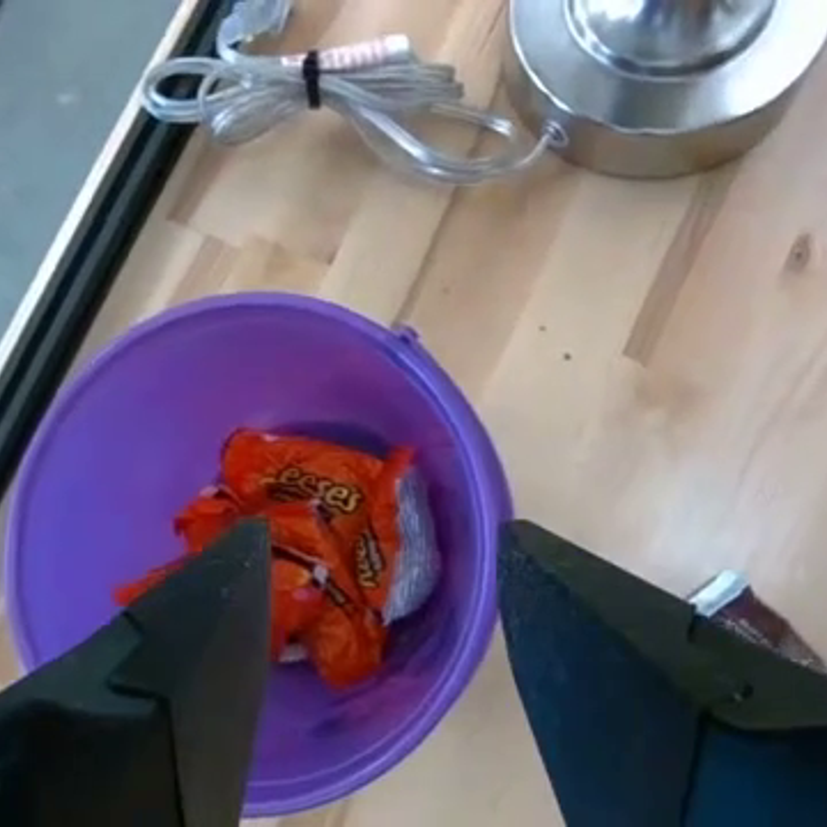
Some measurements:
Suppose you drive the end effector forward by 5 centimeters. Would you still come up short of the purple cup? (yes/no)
yes
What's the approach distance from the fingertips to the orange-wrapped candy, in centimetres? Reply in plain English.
16.1 centimeters more.
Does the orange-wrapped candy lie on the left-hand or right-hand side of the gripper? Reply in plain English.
Left!
